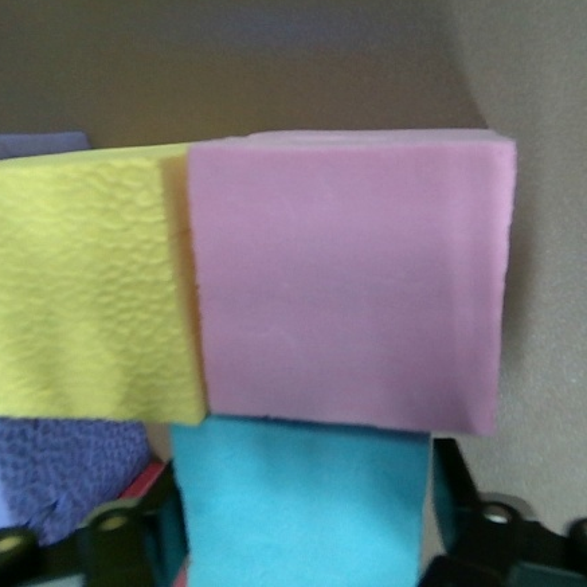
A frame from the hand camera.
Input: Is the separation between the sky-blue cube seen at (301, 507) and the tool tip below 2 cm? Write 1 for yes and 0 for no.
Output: 0
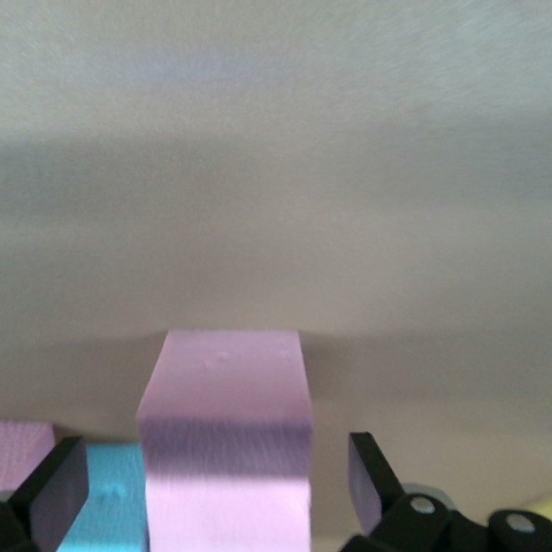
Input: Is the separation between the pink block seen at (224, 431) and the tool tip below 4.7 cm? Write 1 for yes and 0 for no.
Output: 1
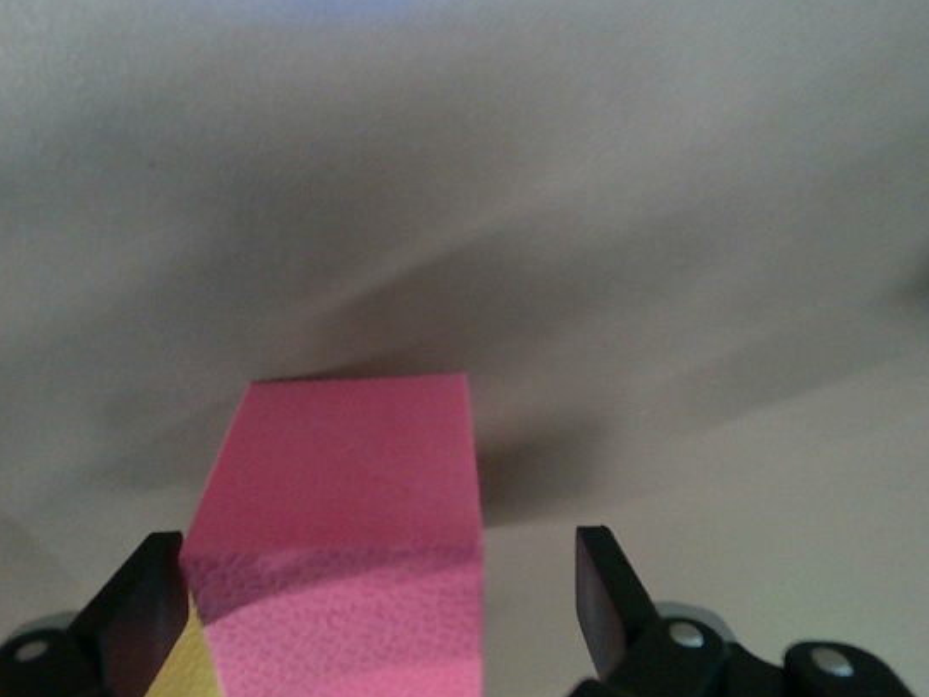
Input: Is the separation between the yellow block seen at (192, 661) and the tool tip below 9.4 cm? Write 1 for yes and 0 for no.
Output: 1
